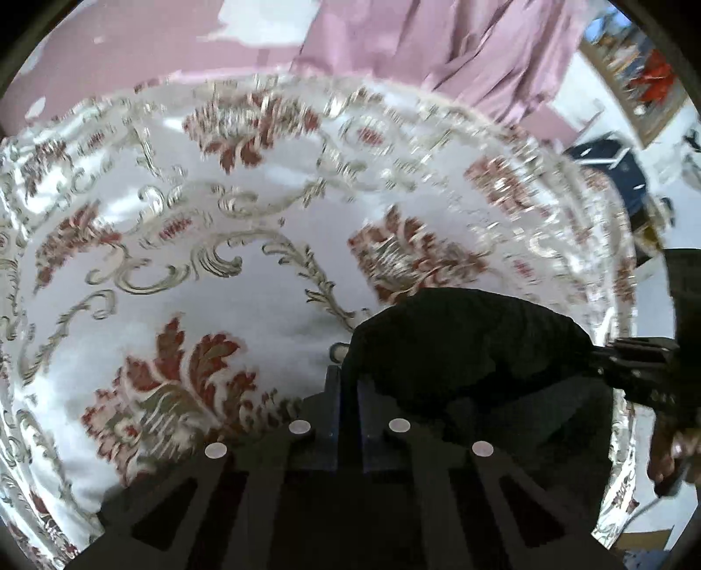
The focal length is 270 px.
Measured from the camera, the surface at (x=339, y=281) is 24.7 cm away.
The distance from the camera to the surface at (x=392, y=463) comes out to 6.2 cm.
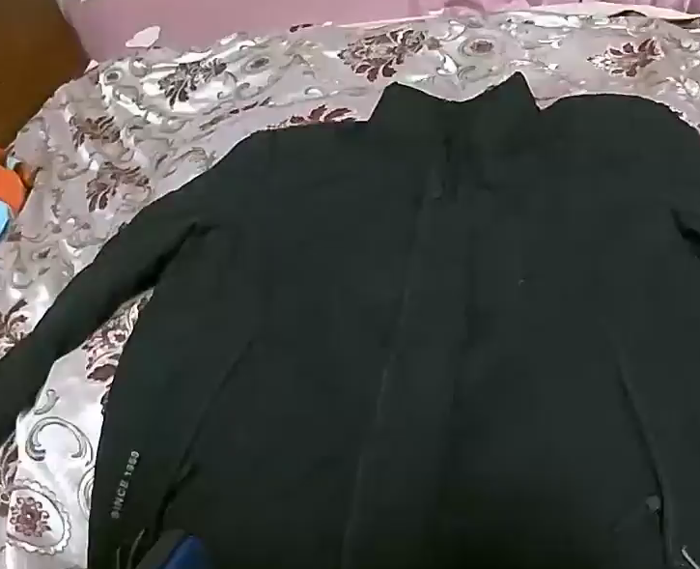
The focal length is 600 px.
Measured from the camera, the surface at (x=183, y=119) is 112.6 cm away.
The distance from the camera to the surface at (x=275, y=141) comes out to 64.4 cm.
